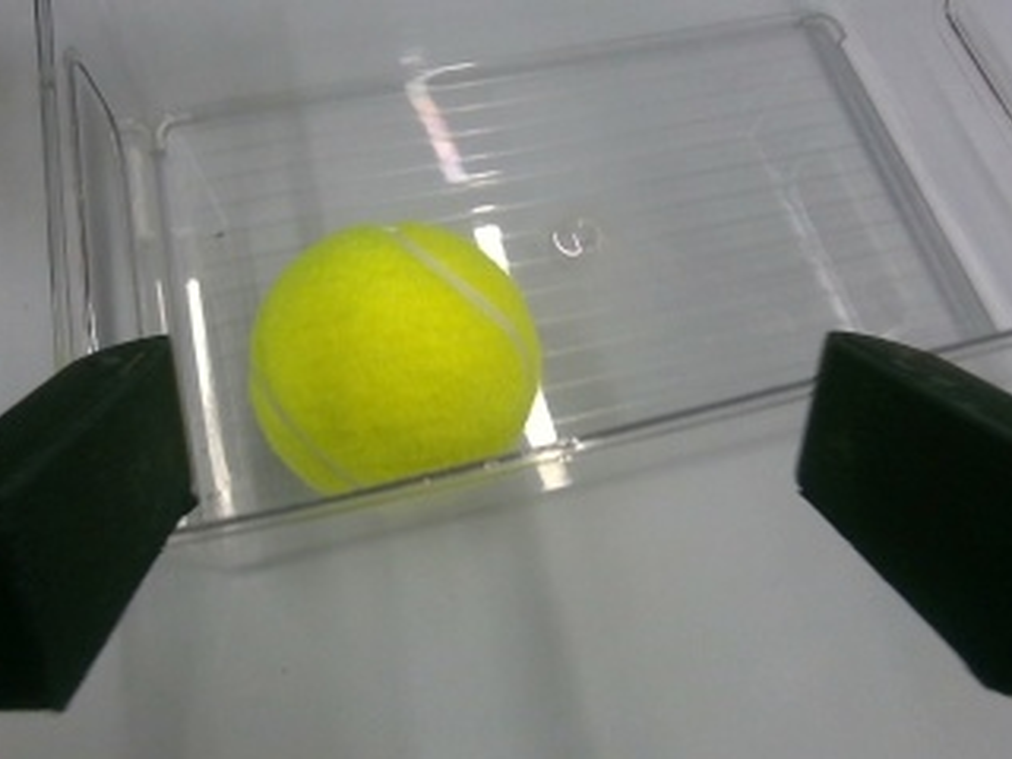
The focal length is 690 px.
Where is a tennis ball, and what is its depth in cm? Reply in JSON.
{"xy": [393, 339], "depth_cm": 13.4}
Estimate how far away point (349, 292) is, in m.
0.137
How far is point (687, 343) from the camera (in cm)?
21.5
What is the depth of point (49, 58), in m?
0.245
